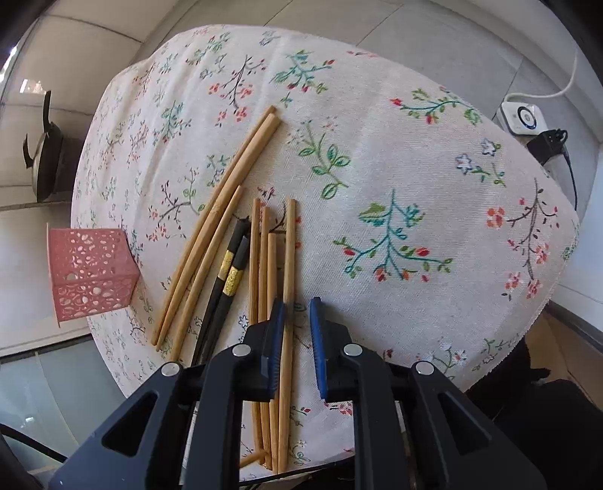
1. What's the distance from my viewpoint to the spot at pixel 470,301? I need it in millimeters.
87 mm or so.
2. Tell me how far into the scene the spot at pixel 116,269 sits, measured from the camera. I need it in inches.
Estimated at 7.0 in.
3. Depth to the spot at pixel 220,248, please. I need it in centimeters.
Around 14.7 cm.
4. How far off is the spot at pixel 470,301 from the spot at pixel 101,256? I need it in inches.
roughly 11.4 in
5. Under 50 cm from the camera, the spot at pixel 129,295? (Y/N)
Y.
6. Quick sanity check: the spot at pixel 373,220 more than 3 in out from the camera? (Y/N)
Y.
